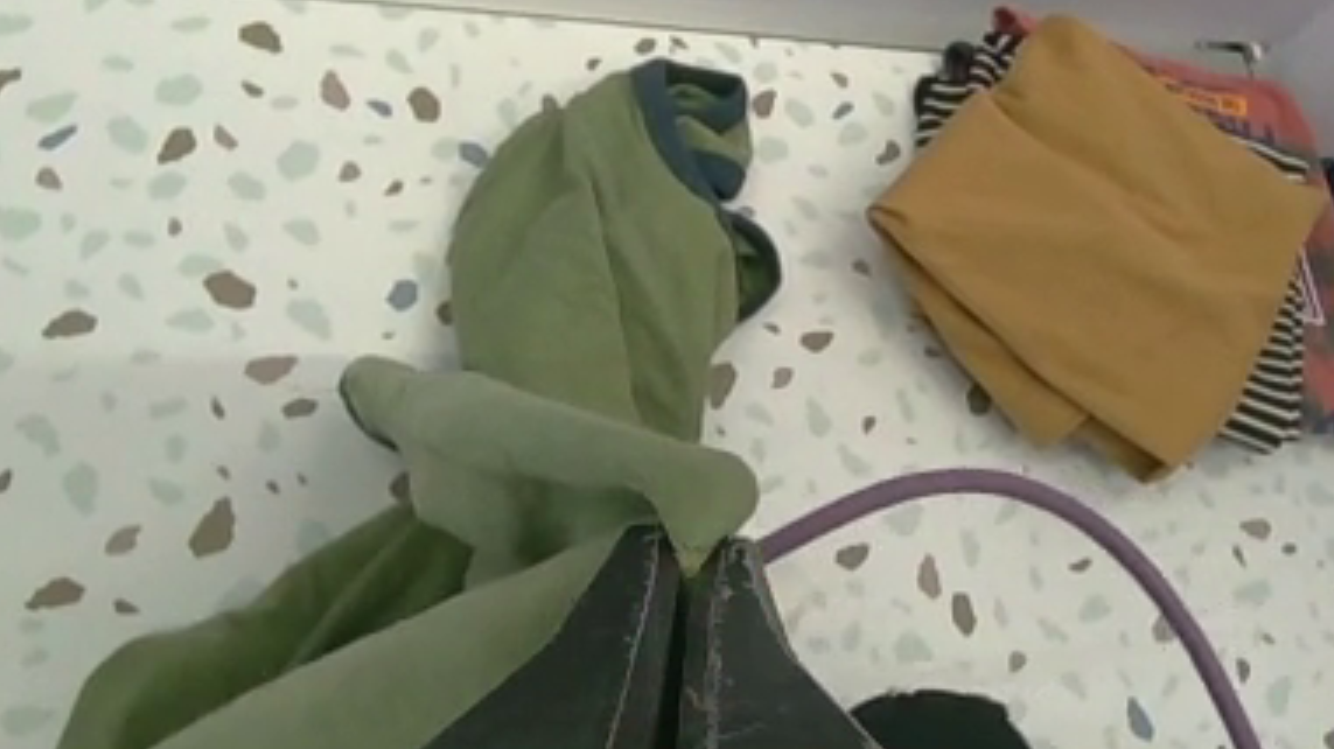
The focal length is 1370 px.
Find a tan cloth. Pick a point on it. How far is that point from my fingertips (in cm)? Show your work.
Where the fingertips would meet: at (689, 562), depth ≈ 14.8 cm
Tan cloth: at (1097, 253), depth ≈ 66.2 cm
Ahead = object depth − fingertip depth = 66.2 − 14.8 = 51.4 cm
Right of the fingertips ≈ 16.9 cm
Down from the fingertips ≈ -6.5 cm
Distance = √(ahead² + right² + down²) = √(51.4² + 16.9² + (-6.5)²) = 54.5 cm
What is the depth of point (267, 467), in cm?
54.2
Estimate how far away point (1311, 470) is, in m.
0.764
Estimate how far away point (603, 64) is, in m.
0.686
